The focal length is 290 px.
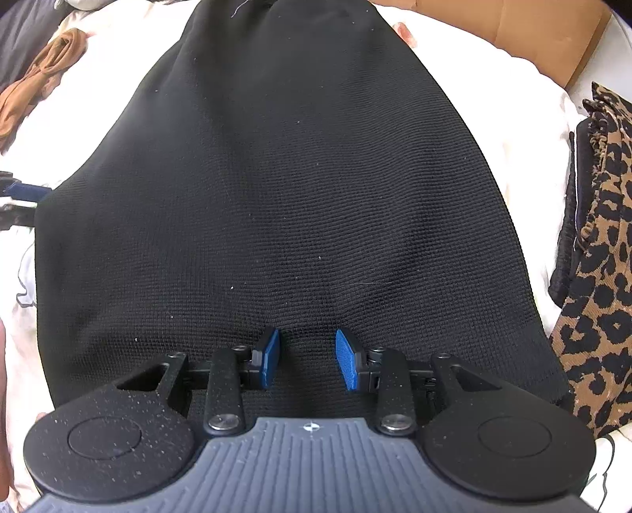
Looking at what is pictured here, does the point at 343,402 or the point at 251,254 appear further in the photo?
the point at 251,254

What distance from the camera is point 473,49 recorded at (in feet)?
0.78

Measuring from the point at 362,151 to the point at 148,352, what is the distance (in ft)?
0.60

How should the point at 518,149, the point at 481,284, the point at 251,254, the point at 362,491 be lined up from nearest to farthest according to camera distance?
the point at 362,491 < the point at 481,284 < the point at 251,254 < the point at 518,149

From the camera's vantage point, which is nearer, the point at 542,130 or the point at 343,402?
the point at 343,402

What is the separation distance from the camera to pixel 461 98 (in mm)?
217

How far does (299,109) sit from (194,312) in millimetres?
156

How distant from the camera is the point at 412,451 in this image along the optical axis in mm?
49

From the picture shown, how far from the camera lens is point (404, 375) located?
8.1cm

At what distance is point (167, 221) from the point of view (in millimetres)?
181

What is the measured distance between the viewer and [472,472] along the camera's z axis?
0.127ft

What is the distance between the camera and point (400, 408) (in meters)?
0.06

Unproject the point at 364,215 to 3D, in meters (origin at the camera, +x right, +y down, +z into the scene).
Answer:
(0.027, -0.030, 0.161)

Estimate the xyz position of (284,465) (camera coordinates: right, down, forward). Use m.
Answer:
(-0.006, 0.037, 0.046)

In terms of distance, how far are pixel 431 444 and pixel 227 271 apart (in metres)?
0.14

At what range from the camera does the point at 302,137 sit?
183 millimetres

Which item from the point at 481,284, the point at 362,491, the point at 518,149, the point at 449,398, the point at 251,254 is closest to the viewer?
the point at 362,491

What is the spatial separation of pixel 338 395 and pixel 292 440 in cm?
9.5

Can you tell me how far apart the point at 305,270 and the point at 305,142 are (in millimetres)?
87

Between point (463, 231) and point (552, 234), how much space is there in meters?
0.11

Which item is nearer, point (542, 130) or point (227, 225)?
point (227, 225)

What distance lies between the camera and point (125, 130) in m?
0.22

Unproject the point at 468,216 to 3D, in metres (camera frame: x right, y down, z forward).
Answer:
(0.086, -0.029, 0.148)
